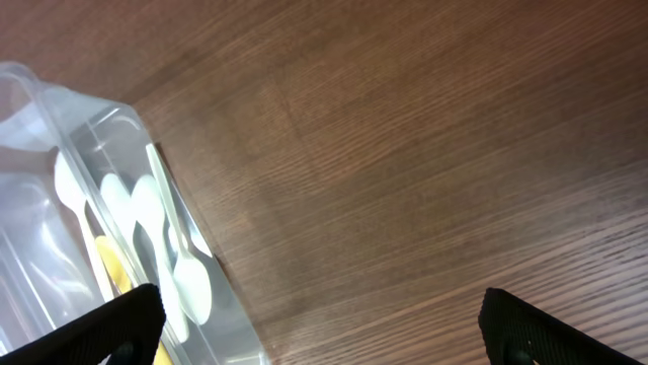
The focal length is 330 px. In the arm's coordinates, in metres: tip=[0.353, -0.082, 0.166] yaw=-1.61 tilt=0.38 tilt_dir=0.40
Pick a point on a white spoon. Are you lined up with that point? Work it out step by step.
White spoon: pixel (147, 204)
Going straight down, the gripper lands at: (359, 206)
Offset right in the image ≈ -0.197 m
Offset up in the image ≈ -0.005 m
Image right, in the arm's axes = (cos(yaw), sin(yaw)) = (cos(-1.61), sin(-1.61)) = (-0.039, -0.999)
Image up, in the arm's axes = (-sin(yaw), cos(yaw)) = (0.999, -0.039)
Move = offset right × image right + offset up × image up = -0.197 × (-0.039, -0.999) + (-0.005) × (0.999, -0.039) = (0.003, 0.197) m
Goal = tip + move = (0.353, -0.082) + (0.003, 0.197) = (0.356, 0.115) m
Distance to move = √(0.003² + 0.197²) = 0.197 m
Lined up (within 0.02 m)? 0.197 ≥ 0.02, so no
